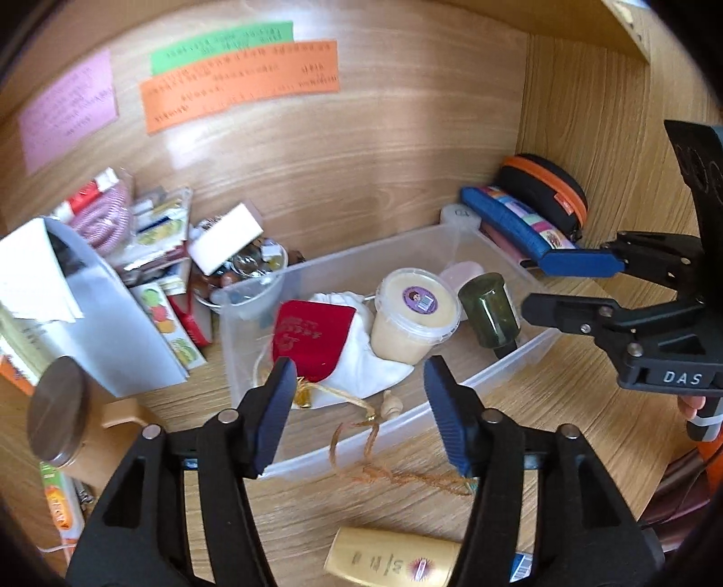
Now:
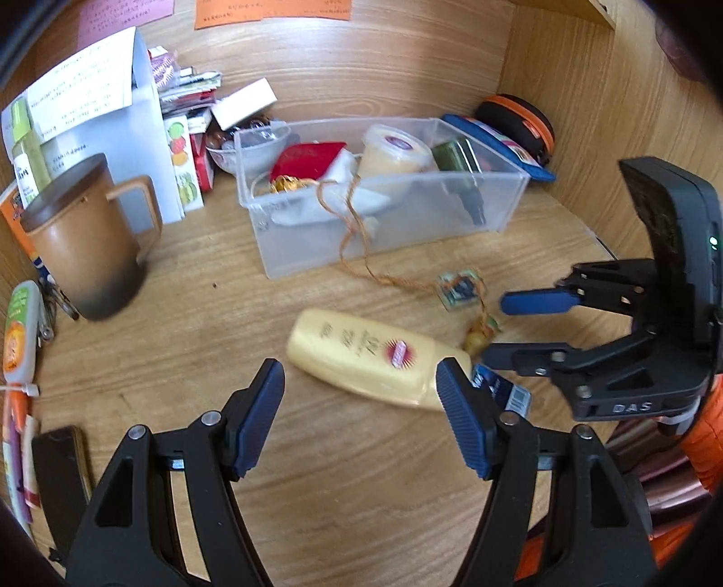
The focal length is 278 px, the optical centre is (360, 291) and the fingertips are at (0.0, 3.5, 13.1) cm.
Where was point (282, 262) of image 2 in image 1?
[304, 457]
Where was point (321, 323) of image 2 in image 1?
[352, 552]
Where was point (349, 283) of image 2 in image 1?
[374, 482]
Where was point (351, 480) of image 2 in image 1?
out of view
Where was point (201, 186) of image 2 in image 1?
[199, 344]
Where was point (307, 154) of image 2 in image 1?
[310, 335]
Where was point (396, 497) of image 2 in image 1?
out of view
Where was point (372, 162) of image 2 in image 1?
[389, 340]
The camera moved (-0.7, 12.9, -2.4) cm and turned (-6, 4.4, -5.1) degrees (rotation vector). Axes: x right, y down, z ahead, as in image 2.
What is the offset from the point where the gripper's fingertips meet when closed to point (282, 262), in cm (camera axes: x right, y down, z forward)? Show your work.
In image 1: (304, 457)
Lens distortion: too large to triangulate
Estimated depth ≈ 19.5 cm
Right of the camera ≈ -5.7 cm
Down from the camera ≈ -2.2 cm
From the fingertips = (right, down, depth) - fingertips = (-5.7, -2.2, 19.5) - (0.0, 3.5, 13.1) = (-5.7, -5.7, 6.4) cm
Is that point where the fingertips would close? no
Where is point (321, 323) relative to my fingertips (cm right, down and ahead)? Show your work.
In image 1: (352, 552)
Lens distortion: too large to triangulate
Estimated depth ≈ 15.3 cm
Right of the camera = (x - centre x) * depth / focal length = (321 - 360) * 15.3 / 278 = -2.1 cm
Down from the camera = (y - centre y) * depth / focal length = (323 - 291) * 15.3 / 278 = 1.8 cm
From the fingertips = (right, down, depth) - fingertips = (-2.1, 1.8, 15.3) - (0.0, 3.5, 13.1) = (-2.1, -1.7, 2.2) cm
Is that point where the fingertips would close? no
